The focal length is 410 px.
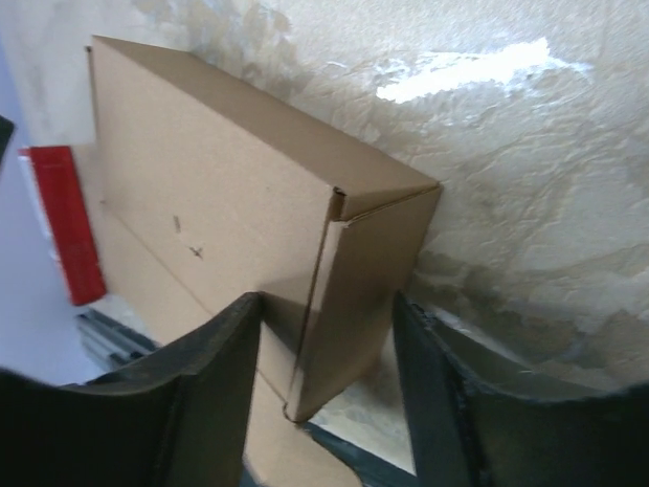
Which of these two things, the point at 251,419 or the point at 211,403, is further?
the point at 251,419

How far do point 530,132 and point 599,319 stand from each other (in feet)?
0.184

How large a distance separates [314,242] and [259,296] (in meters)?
0.038

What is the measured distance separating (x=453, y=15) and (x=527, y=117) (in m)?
0.038

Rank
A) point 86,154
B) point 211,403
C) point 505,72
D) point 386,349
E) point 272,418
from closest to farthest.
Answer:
point 211,403
point 505,72
point 272,418
point 386,349
point 86,154

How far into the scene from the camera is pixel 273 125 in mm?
143

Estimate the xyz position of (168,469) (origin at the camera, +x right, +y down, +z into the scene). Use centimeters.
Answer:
(-2.6, 3.7, 6.6)

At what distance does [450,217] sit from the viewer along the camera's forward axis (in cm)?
14.0

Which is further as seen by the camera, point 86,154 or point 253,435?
point 86,154

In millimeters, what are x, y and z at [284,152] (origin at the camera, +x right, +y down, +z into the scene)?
(-11, -26, 118)

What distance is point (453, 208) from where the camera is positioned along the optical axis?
5.43 inches

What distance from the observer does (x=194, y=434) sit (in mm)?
77

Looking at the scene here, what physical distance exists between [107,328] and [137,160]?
46.0 centimetres

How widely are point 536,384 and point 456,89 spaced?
0.307 ft

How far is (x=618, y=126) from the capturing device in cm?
9.9

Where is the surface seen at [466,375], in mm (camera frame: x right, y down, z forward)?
(26, 24, 74)

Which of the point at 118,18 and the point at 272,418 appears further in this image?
the point at 118,18

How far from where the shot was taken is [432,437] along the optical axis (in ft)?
0.316

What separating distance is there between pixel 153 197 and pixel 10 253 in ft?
2.034

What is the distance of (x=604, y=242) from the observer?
10.7 centimetres

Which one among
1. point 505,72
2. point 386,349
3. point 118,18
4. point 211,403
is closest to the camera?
point 211,403

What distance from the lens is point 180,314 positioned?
0.652 feet

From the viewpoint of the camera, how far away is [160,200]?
185 mm
